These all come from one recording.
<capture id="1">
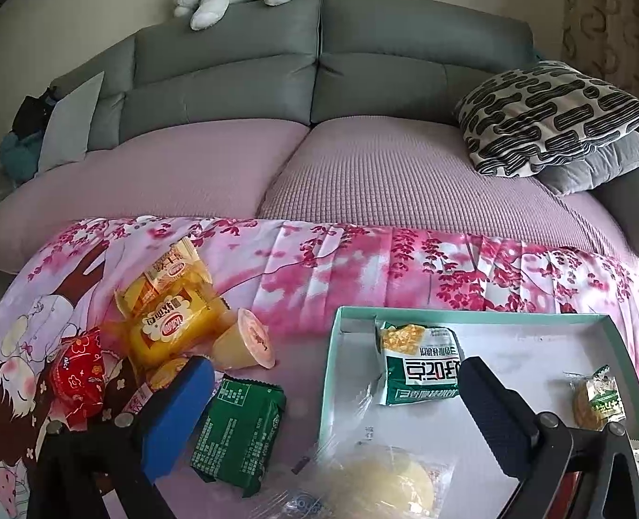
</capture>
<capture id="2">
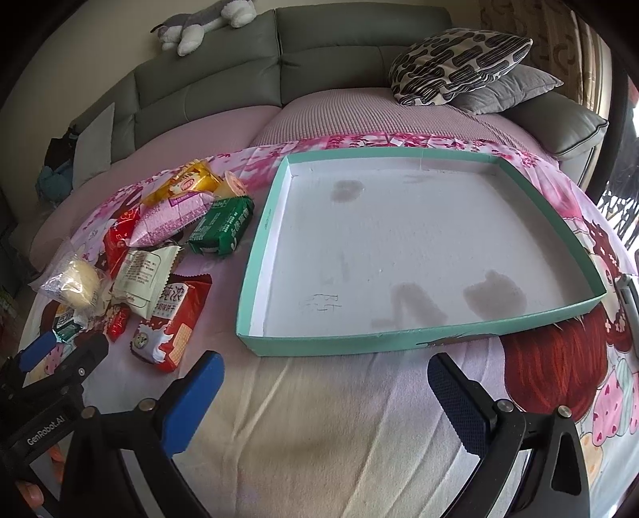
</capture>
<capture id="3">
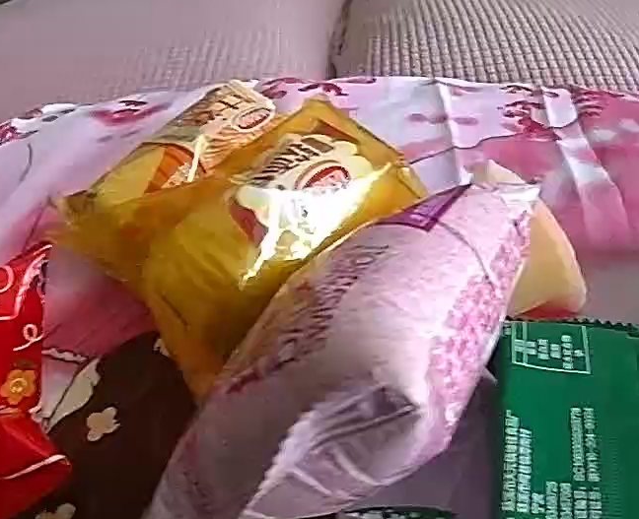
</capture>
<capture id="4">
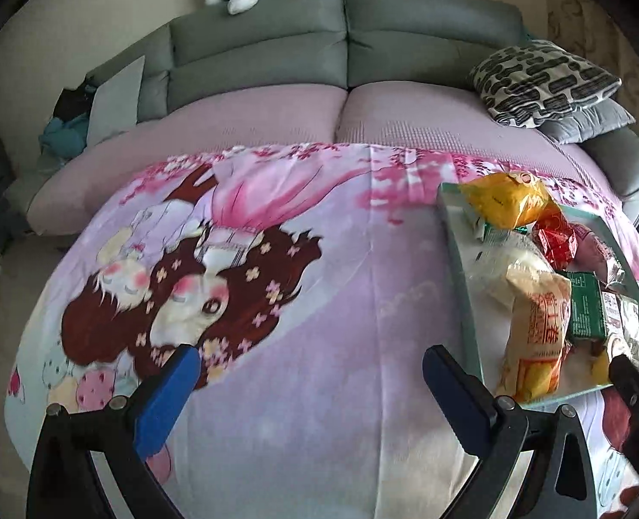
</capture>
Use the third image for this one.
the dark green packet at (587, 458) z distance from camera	4.2 in
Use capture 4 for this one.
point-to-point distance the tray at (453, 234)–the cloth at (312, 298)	5.3 in
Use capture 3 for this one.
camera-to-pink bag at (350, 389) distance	2.9 in
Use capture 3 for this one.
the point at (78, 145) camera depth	11.1 in
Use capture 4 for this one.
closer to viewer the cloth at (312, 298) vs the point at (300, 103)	the cloth at (312, 298)
